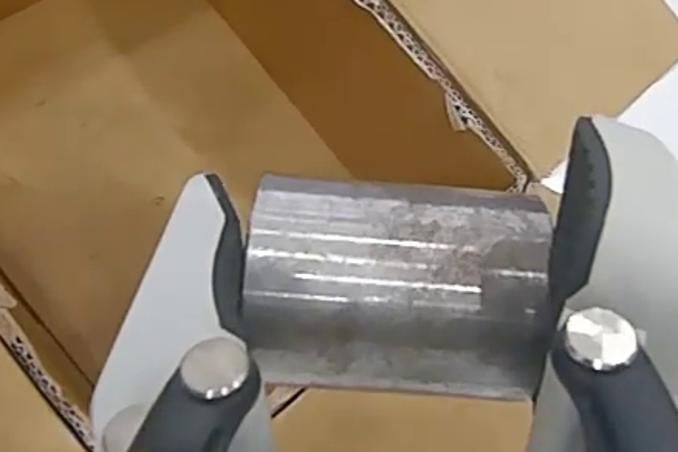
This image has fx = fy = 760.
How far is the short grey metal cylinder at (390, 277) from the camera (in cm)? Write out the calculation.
Actual size ≈ 3.3 cm
Endpoints: (384, 392), (396, 184)
Size in pixels = √((396 − 384)² + (392 − 184)²) = 208 px
Depth = focal length × actual size ÷ size in pixels = 760 × 3.3 ÷ 208 = 12.1 cm
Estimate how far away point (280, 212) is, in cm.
11.7
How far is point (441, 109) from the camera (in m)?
0.400
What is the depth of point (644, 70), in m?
0.408
